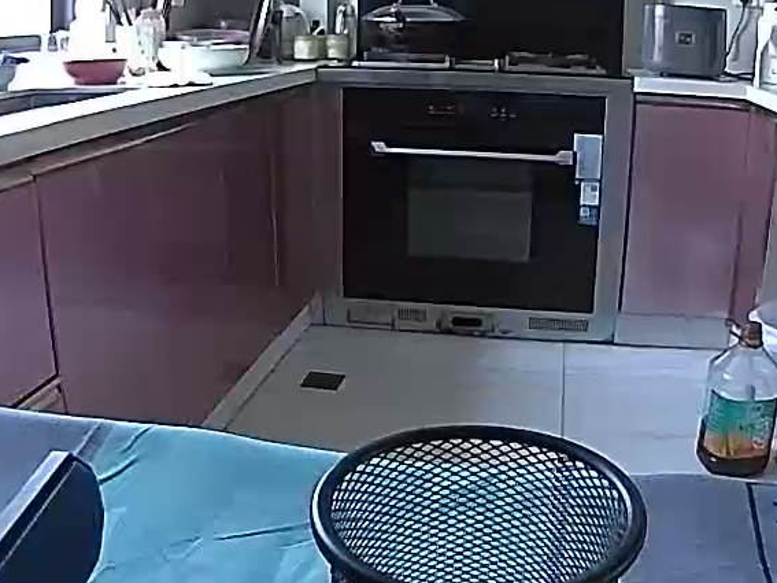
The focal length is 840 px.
[INFO] the oil bottle distance from viewpoint: 5.6 ft
[INFO] the oven distance from viewpoint: 8.1 ft
[INFO] breadth of the oven: 2.7 ft
